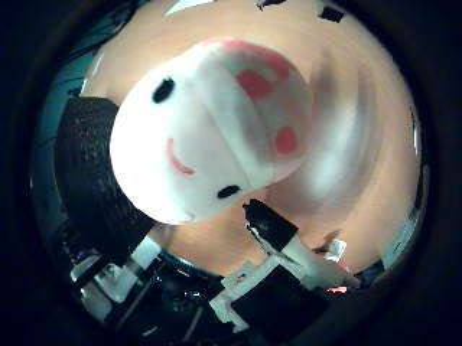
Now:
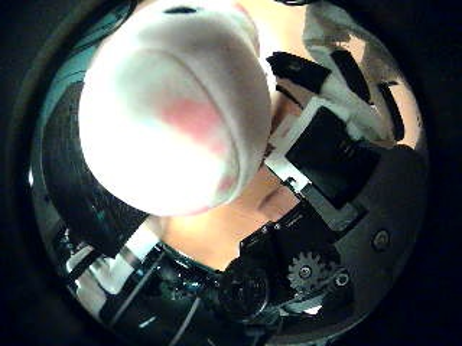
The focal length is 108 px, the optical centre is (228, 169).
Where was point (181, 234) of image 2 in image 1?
[183, 243]
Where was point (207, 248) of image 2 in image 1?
[209, 255]
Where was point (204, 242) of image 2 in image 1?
[206, 250]
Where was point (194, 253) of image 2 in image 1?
[196, 260]
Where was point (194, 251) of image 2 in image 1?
[196, 259]
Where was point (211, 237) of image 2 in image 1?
[212, 244]
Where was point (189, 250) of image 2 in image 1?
[192, 258]
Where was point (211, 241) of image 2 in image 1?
[212, 248]
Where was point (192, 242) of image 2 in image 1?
[195, 251]
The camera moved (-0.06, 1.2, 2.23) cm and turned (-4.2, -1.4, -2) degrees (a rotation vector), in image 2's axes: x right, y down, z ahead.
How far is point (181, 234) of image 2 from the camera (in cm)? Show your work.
In image 1: (183, 243)
Lens distortion: too large to triangulate
Depth: about 19.8 cm
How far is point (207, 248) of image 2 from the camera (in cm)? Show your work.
In image 1: (209, 255)
Lens distortion: too large to triangulate
Depth: about 19.4 cm
